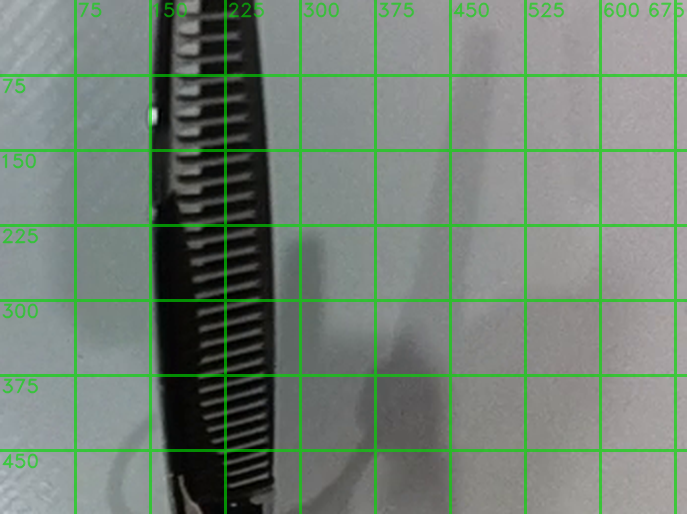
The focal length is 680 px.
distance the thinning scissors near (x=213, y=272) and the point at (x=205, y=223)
Around 0.2 inches.
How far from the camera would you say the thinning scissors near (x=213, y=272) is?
Its depth is about 2.9 inches.
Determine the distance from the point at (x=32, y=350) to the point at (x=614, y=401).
Best guess: 6.3 inches.
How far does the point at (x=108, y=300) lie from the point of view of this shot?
Around 5.3 inches.
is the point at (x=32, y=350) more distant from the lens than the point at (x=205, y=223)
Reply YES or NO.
YES
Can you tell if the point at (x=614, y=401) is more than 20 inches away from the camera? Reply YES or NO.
NO
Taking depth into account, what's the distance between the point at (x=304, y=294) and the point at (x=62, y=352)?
It's about 2.1 inches.
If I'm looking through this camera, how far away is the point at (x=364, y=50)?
I'd say 5.7 inches.
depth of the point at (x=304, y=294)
The depth is 5.9 inches.
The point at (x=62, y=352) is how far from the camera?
Looks like 5.2 inches.
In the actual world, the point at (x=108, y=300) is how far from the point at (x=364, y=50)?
Approximately 3.0 inches.
